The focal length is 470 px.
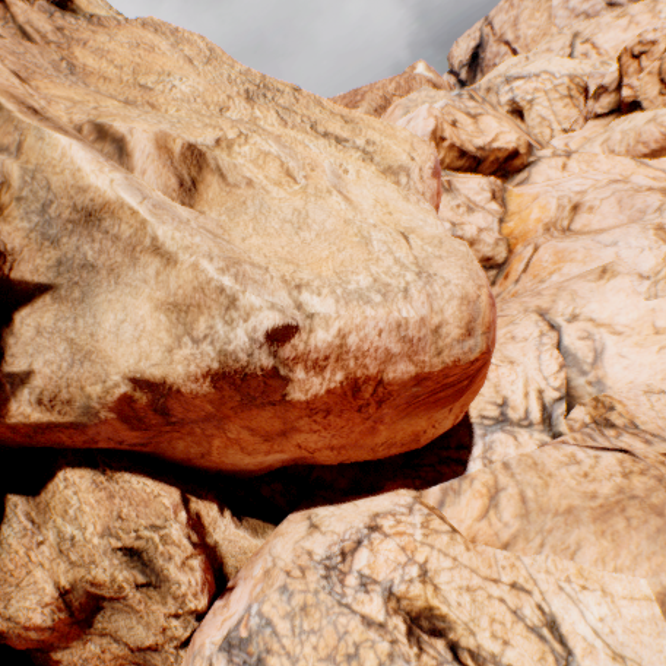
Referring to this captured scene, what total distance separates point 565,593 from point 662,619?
1.42m

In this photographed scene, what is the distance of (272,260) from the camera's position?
589 centimetres

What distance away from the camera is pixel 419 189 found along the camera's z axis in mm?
9641

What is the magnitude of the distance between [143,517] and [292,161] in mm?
6541

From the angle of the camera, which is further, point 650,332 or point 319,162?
point 650,332

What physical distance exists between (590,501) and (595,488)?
0.24 m

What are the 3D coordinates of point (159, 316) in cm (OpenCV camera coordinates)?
(-196, -19, 516)

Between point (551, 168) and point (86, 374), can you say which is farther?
point (551, 168)

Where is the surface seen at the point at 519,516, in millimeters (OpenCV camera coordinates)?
(3155, 3148, 8048)

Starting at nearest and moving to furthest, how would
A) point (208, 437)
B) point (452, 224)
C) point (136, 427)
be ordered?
point (136, 427), point (208, 437), point (452, 224)

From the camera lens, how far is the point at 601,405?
10403 mm

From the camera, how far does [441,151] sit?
17328 millimetres

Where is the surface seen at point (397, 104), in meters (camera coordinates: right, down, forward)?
(2.79, -10.12, 21.63)

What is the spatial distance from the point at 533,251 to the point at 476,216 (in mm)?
2544

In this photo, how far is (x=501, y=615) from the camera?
706cm

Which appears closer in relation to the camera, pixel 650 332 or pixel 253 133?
pixel 253 133

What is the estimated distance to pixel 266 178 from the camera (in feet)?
24.6

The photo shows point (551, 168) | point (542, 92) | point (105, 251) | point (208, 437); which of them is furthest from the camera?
point (542, 92)

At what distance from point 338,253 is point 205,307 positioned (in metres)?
2.03

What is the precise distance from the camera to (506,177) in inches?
724

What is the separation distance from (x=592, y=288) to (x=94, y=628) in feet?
41.8

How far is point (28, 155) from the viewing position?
5.60m

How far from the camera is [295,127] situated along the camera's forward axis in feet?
35.6
